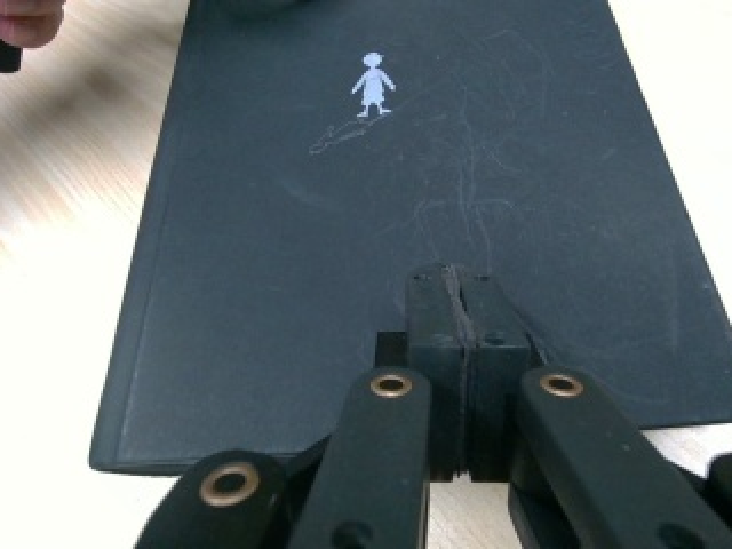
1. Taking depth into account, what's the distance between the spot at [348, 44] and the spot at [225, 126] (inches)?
The distance is about 1.9 inches.
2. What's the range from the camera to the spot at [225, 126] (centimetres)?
That's 14.6 centimetres.
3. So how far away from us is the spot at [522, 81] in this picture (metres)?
It's 0.131 metres away.
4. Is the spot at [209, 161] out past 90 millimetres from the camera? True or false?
true
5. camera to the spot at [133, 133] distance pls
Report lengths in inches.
Its depth is about 8.7 inches.
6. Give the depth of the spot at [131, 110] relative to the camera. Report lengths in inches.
Roughly 9.0 inches.
